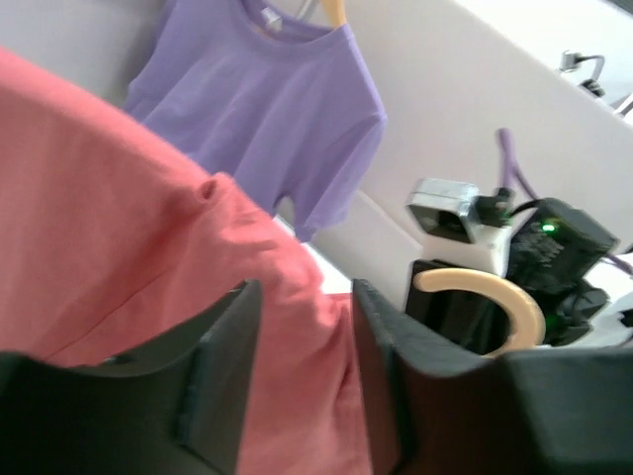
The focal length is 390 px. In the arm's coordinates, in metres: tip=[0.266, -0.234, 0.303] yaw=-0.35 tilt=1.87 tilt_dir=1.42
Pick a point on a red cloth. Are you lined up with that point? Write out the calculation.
Red cloth: pixel (99, 218)
Going straight down, the gripper lands at: (287, 306)
Gap right in the picture ≈ -0.083 m
Gap up in the picture ≈ 0.030 m
Picture right, in the arm's axes = (cos(yaw), sin(yaw)) = (cos(-0.35), sin(-0.35)) = (0.939, -0.343)
Picture up, in the arm's axes = (-sin(yaw), cos(yaw)) = (0.343, 0.939)
Move = gap right × picture right + gap up × picture up = -0.083 × (0.939, -0.343) + 0.030 × (0.343, 0.939) = (-0.068, 0.057) m
New position = tip + move = (0.266, -0.234) + (-0.068, 0.057) = (0.198, -0.177) m
Length of the move = √((-0.068)² + 0.057²) = 0.089 m
Lined up (within 0.02 m)? 0.089 ≥ 0.02, so no
